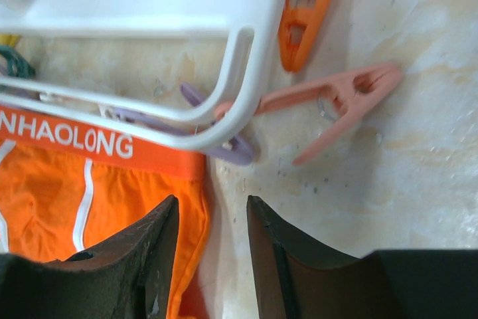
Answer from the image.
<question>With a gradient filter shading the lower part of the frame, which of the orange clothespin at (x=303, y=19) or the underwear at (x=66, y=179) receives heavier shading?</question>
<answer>the underwear</answer>
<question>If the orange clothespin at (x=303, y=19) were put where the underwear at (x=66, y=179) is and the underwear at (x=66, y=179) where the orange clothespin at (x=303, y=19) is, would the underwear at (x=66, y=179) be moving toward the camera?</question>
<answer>yes</answer>
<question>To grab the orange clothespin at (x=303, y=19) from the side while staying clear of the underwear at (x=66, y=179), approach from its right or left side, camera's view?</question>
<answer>right</answer>
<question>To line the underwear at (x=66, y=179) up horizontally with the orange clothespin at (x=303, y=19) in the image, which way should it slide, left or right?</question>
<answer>right</answer>
